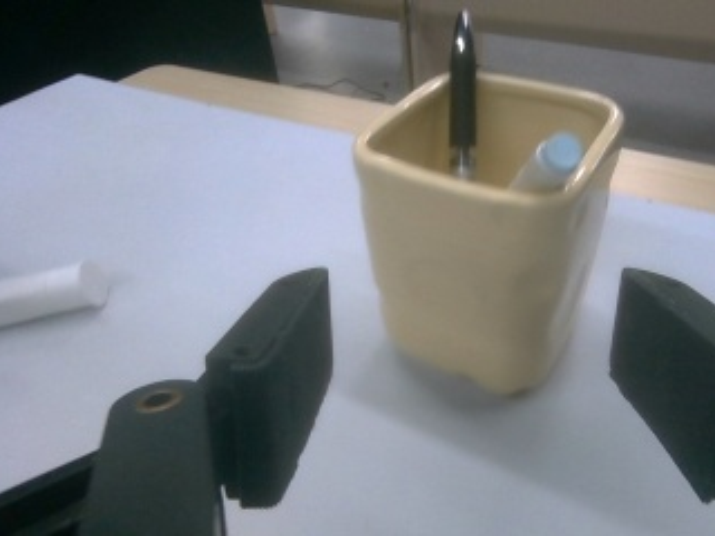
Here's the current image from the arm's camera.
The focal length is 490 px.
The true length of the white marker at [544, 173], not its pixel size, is 0.019m.
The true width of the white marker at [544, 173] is 0.013m.
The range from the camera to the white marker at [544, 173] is 0.137m.
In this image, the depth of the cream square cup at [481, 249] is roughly 0.159m.
